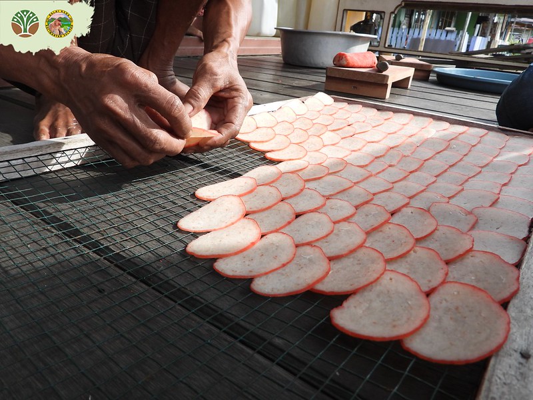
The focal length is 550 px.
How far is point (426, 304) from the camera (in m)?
0.627
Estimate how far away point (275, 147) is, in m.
1.013
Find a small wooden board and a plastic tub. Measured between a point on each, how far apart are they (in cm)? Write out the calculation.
Small wooden board: at (368, 80), depth ≈ 159.7 cm
Plastic tub: at (318, 46), depth ≈ 221.5 cm
Gap across the image ≈ 28.5 cm
Depth gap = 221.5 - 159.7 = 61.8 cm
Straight-line distance = √(gap across the image² + depth gap²) = √(28.5² + 61.8²) = 68.1 cm
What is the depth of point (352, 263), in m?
0.689
